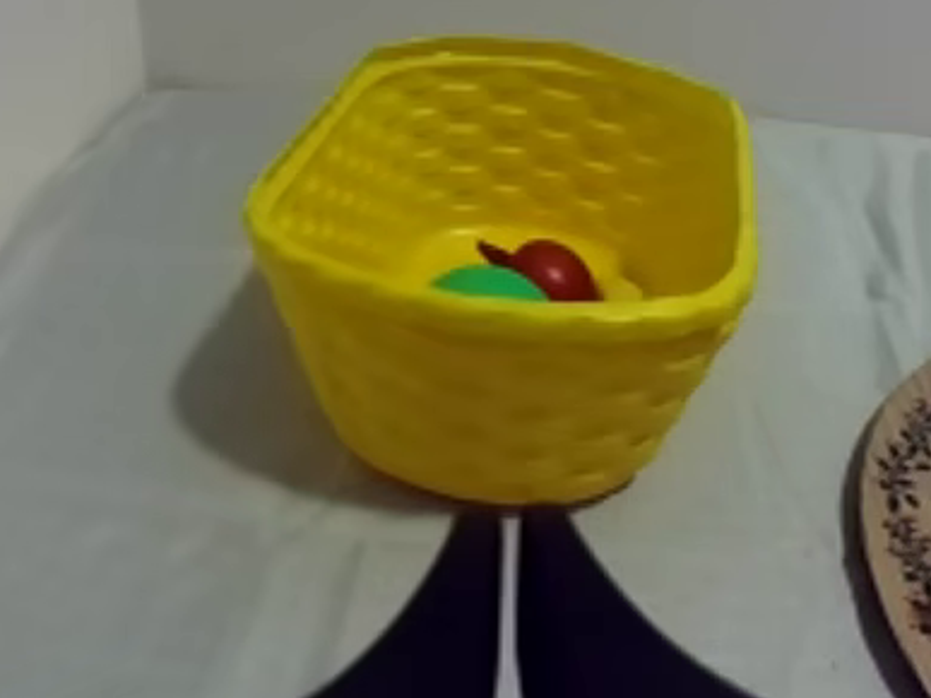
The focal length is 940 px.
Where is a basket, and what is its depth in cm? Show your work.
Location: (508, 400)
Edge pixels: (263, 270), (754, 270)
Apparent span = 754 - 263 = 491 px
True span ≈ 17.1 cm
Distance from the camera = focal length · true span / apparent span = 940 · 17.1 / 491 = 32.7 cm
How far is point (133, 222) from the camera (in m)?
0.551
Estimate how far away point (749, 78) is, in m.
0.666
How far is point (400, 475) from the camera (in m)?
0.361
